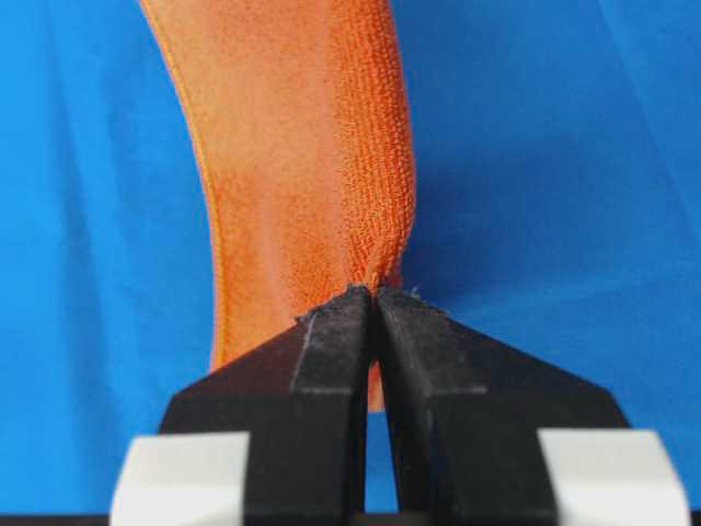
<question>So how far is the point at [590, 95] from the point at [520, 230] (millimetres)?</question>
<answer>79 mm</answer>
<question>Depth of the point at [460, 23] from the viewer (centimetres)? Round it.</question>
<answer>36 cm</answer>
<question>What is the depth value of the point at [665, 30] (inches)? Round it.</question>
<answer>14 in</answer>
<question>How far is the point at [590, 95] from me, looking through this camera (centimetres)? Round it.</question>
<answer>35 cm</answer>
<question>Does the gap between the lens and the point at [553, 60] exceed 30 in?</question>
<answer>No</answer>
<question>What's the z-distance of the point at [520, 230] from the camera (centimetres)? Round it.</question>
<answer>33 cm</answer>
